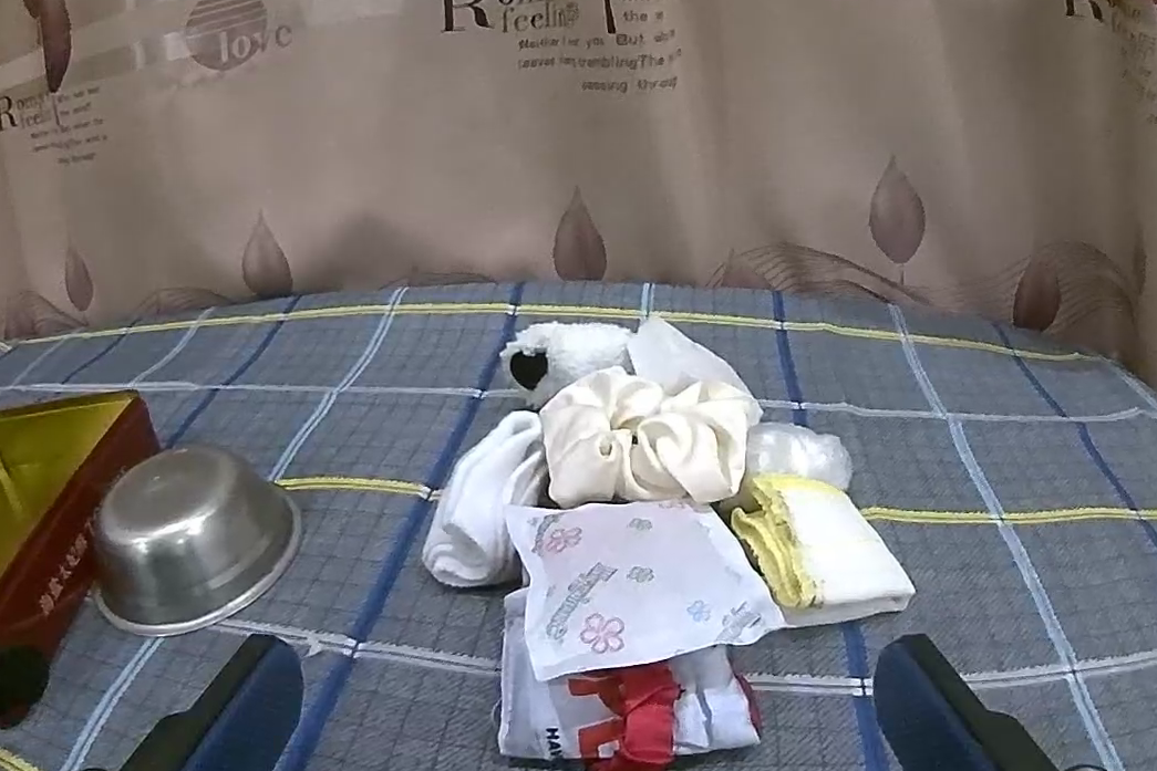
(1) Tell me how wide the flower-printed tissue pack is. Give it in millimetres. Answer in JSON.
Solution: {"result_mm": 78}
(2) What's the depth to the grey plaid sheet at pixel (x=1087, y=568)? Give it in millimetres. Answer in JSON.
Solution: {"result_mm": 281}
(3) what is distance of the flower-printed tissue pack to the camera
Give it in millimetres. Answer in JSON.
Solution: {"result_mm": 220}
